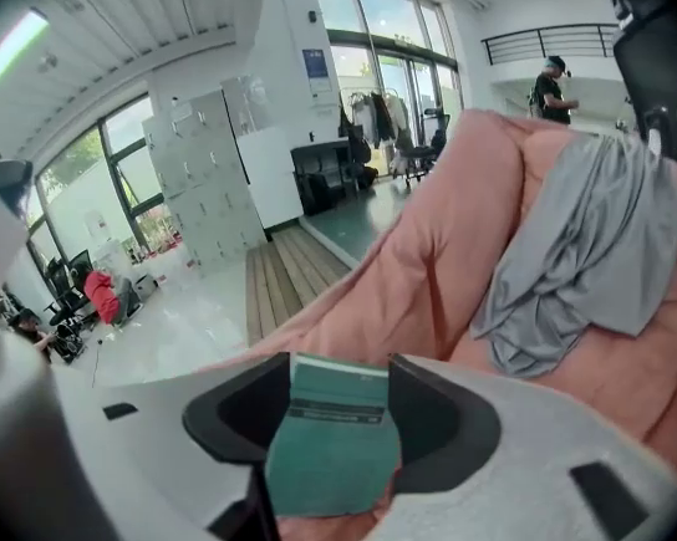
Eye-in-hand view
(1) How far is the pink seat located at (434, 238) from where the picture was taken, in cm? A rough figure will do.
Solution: 26cm.
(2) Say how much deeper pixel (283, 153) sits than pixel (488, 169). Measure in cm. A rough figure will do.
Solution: Around 151cm deeper.
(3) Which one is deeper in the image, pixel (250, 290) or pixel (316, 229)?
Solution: It's pixel (316, 229).
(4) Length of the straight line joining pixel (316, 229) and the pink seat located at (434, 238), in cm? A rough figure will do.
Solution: About 142cm.
